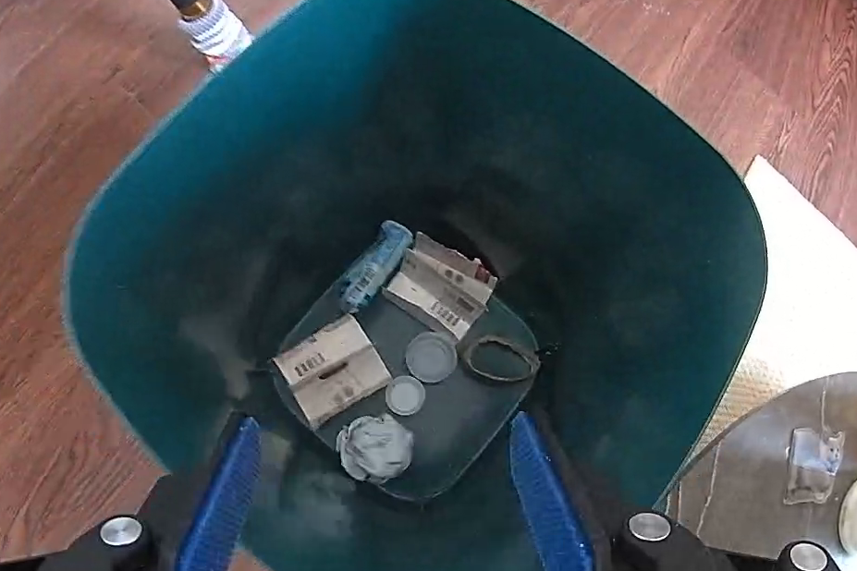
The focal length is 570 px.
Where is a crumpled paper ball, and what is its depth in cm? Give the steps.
Pixel: (377, 446)
Edge pixels: (355, 420), (397, 476)
Apparent size = √((397 − 355)² + (476 − 420)²) = 70 px
True size ≈ 5.2 cm
Depth = focal length × true size / apparent size = 570 × 5.2 / 70 = 42.3 cm
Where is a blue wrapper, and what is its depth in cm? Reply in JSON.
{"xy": [377, 264], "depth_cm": 42.4}
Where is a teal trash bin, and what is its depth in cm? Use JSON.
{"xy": [415, 83], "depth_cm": 29.8}
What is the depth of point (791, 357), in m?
0.442
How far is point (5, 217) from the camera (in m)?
0.500
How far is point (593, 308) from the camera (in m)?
0.357
